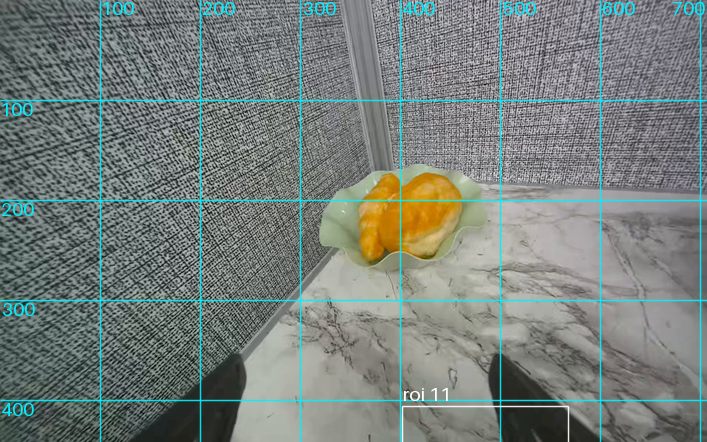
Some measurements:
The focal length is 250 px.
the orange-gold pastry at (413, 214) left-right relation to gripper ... right
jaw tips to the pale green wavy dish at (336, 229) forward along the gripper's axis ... 23.9 cm
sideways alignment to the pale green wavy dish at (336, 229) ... left by 3.4 cm
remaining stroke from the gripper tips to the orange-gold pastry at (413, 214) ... 18.3 cm
